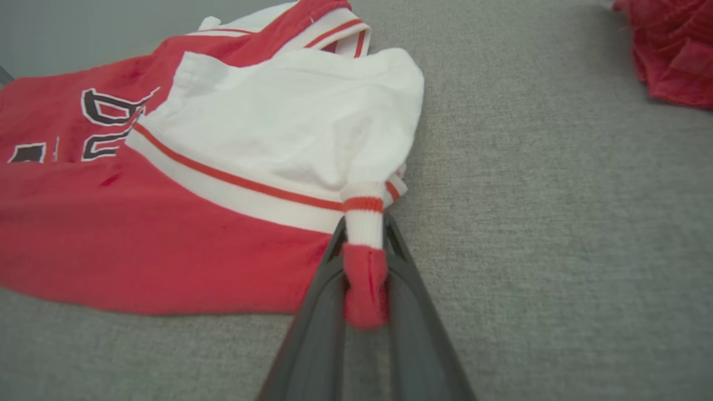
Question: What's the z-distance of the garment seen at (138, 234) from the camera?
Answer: 11.5 centimetres.

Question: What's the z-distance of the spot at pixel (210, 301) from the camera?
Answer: 10.0 centimetres.

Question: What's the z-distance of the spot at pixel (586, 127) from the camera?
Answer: 11.6 centimetres.

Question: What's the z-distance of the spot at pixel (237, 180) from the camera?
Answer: 11.4 centimetres.

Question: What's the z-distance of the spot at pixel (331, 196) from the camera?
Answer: 10.5 centimetres.

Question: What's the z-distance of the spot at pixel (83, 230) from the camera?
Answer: 12.1 centimetres.

